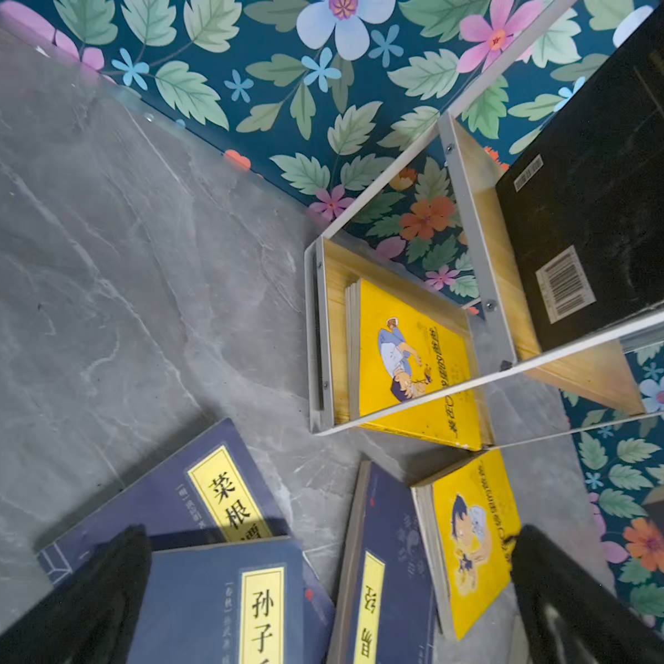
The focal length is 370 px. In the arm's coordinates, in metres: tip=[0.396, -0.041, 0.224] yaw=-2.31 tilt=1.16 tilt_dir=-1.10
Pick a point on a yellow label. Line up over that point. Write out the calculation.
Yellow label: at (219, 485)
Spot straight below the gripper: (114, 576)
Error right in the image ≈ 0.051 m
Error up in the image ≈ 0.054 m
Image right, in the arm's axes = (cos(yaw), sin(yaw)) = (cos(-2.31), sin(-2.31)) = (-0.674, -0.739)
Image up, in the arm's axes = (-sin(yaw), cos(yaw)) = (0.739, -0.674)
Move = error right * image right + error up * image up = 0.051 * (-0.674, -0.739) + 0.054 * (0.739, -0.674) = (0.006, -0.074) m
New position = tip + move = (0.396, -0.041) + (0.006, -0.074) = (0.402, -0.115) m
Distance to move = sqrt(0.006^2 + (-0.074)^2) = 0.074 m
Lined up already (within 0.02 m)? 0.074 >= 0.02, so no
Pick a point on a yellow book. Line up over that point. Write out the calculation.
Yellow book: at (463, 501)
Spot straight below the gripper: (114, 576)
Error right in the image ≈ 0.350 m
Error up in the image ≈ 0.073 m
Image right, in the arm's axes = (cos(yaw), sin(yaw)) = (cos(-2.31), sin(-2.31)) = (-0.674, -0.739)
Image up, in the arm's axes = (-sin(yaw), cos(yaw)) = (0.739, -0.674)
Move = error right * image right + error up * image up = 0.350 * (-0.674, -0.739) + 0.073 * (0.739, -0.674) = (-0.182, -0.308) m
New position = tip + move = (0.396, -0.041) + (-0.182, -0.308) = (0.214, -0.349) m
Distance to move = sqrt((-0.182)^2 + (-0.308)^2) = 0.358 m
Lined up already (within 0.02 m)? 0.358 >= 0.02, so no
